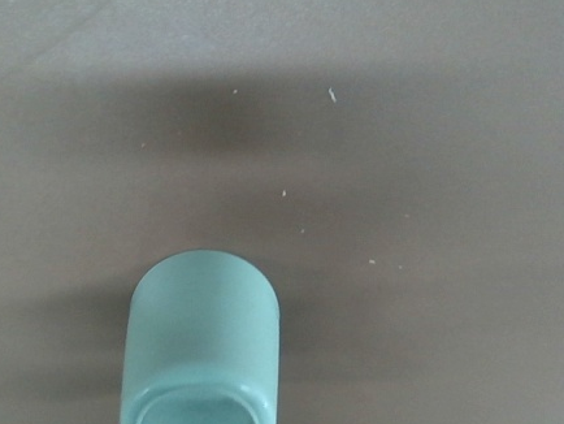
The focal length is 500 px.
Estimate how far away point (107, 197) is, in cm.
22.3
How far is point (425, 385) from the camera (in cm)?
27.1
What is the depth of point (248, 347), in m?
0.194
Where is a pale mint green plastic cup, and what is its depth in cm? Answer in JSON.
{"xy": [203, 327], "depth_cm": 19.3}
